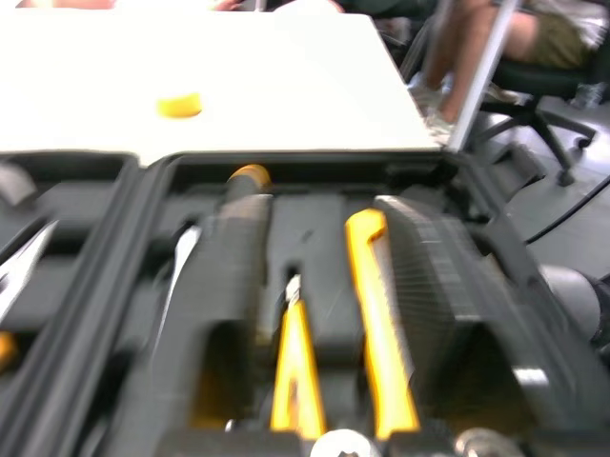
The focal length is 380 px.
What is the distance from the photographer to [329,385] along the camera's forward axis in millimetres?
151

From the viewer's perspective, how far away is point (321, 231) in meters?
0.20

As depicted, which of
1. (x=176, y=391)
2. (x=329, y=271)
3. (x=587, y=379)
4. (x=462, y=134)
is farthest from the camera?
(x=462, y=134)

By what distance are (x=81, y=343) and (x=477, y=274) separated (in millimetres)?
145

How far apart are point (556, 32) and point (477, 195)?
4.099ft

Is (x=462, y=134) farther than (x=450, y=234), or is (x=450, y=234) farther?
(x=462, y=134)

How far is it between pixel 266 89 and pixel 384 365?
12.26 inches

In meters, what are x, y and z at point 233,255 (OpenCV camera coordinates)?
(-0.012, 0.005, 0.064)

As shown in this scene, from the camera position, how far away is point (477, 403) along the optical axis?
6.3cm

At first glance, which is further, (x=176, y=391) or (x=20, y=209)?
(x=20, y=209)

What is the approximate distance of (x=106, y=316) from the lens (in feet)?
0.50

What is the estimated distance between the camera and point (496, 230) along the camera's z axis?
0.19 meters

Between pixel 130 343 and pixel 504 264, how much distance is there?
6.74 inches

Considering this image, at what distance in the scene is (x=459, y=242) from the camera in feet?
0.23

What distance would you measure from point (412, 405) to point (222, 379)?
0.193ft

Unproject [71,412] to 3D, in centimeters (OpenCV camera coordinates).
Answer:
(-7.9, 6.3, 12.5)

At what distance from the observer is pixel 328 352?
15.4 centimetres

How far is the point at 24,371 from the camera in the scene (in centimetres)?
13.5

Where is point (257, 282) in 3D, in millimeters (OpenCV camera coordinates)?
(-8, 9, 63)

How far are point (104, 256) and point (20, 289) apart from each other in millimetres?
39

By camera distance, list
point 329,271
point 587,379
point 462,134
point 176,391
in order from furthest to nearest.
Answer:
point 462,134 → point 329,271 → point 587,379 → point 176,391

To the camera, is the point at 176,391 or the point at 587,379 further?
the point at 587,379

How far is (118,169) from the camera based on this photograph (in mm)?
222
